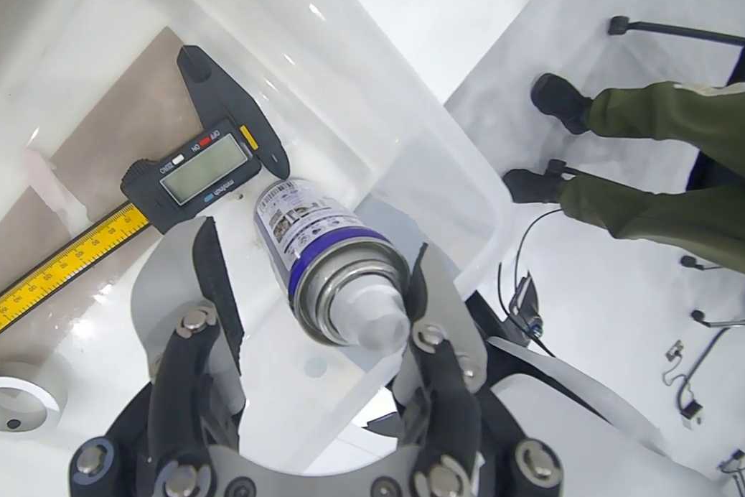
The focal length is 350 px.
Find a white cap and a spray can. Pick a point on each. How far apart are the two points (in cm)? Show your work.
White cap: pixel (367, 310), depth ≈ 10.3 cm
Spray can: pixel (344, 279), depth ≈ 10.8 cm
Difference across the image ≈ 1.1 cm
Depth difference = 10.8 - 10.3 = 0.5 cm
Total distance = √(difference across the image² + depth difference²) = √(1.1² + 0.5²) = 1.2 cm
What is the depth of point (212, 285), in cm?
10.6
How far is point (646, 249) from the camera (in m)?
1.462
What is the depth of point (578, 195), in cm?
100.6
